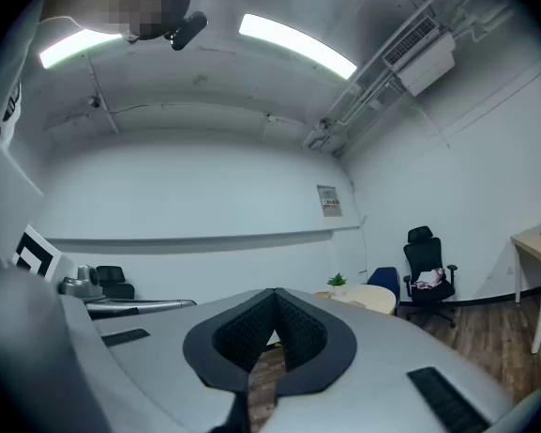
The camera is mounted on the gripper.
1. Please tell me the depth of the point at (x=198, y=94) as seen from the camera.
about 135.3 centimetres
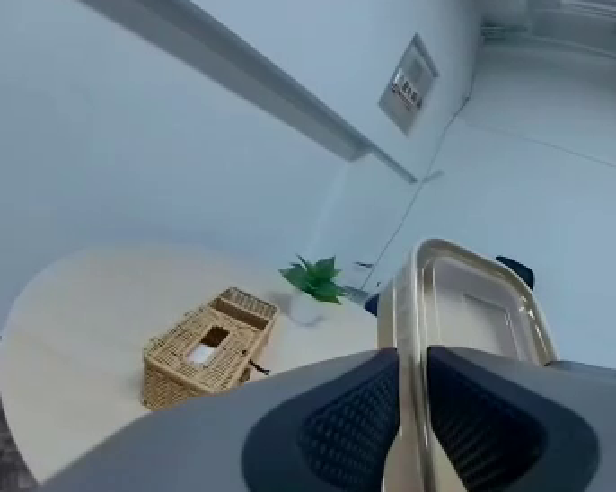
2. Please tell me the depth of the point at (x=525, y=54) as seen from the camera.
about 137.0 centimetres
